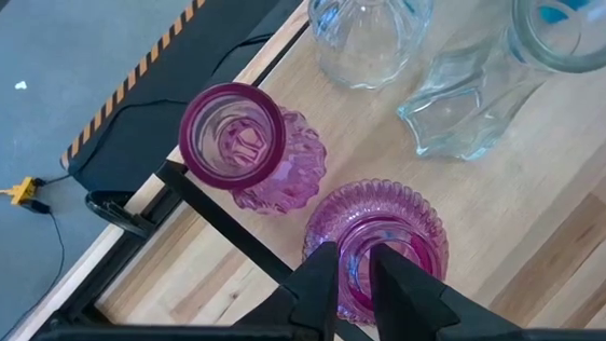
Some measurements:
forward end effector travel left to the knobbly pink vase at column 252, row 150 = 2 centimeters
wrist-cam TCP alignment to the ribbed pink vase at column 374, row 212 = right: 1 centimeter, up: 1 centimeter
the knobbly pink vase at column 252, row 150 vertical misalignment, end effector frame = up: 3 centimeters
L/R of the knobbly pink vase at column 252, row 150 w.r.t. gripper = left
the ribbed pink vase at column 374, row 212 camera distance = 12 centimeters
